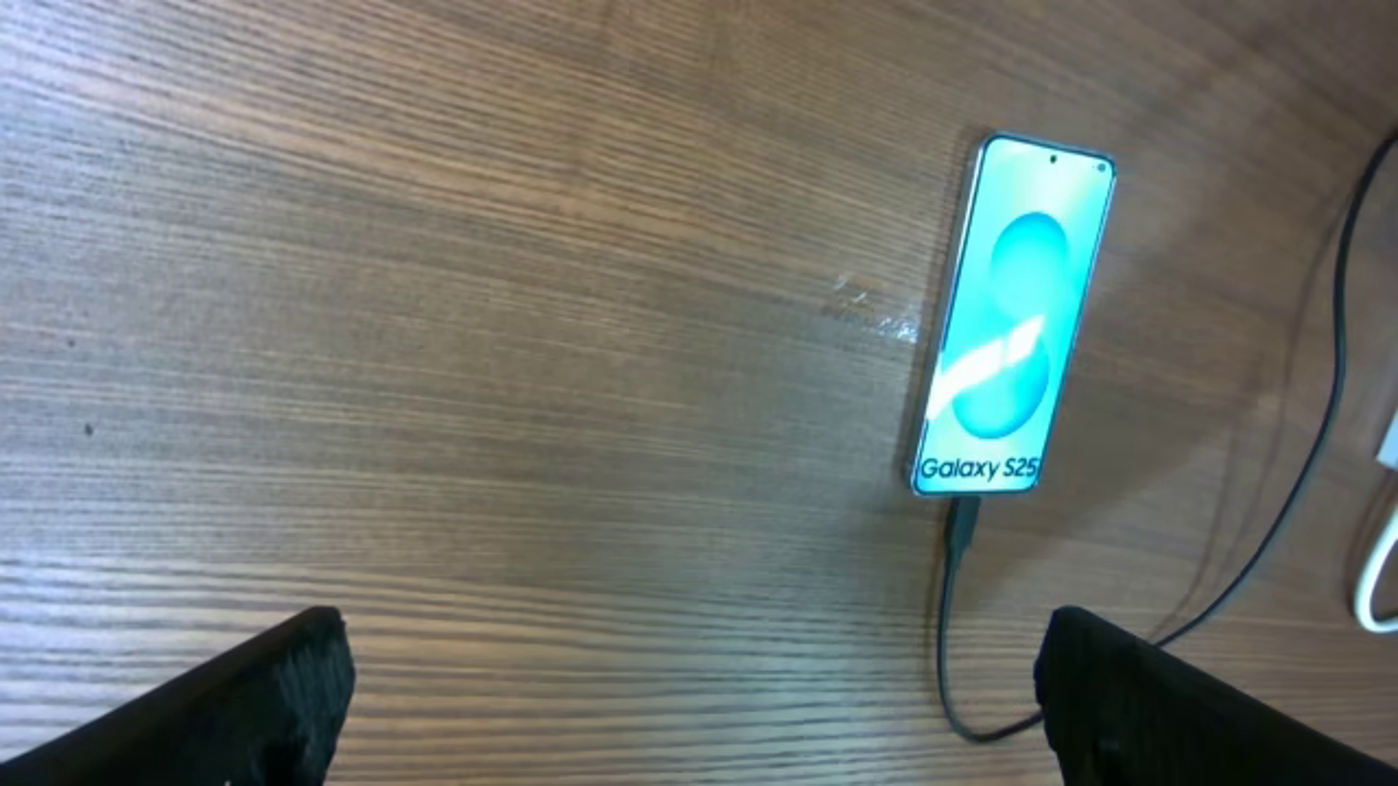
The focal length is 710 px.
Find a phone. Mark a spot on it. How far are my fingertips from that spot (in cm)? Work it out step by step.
Where the fingertips would meet: at (693, 645), depth ≈ 9.5 cm
Phone: at (1040, 182), depth ≈ 27.3 cm
Forward = object depth - fingertip depth = 27.3 - 9.5 = 17.8 cm
Right of the fingertips ≈ 13.3 cm
Down from the fingertips ≈ -11.6 cm
Straight-line distance = sqrt(forward^2 + right^2 + down^2) = sqrt(17.8^2 + 13.3^2 + (-11.6)^2) = 25.1 cm
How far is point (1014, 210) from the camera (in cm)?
27.2
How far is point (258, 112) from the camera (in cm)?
18.4
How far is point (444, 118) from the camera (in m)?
0.201
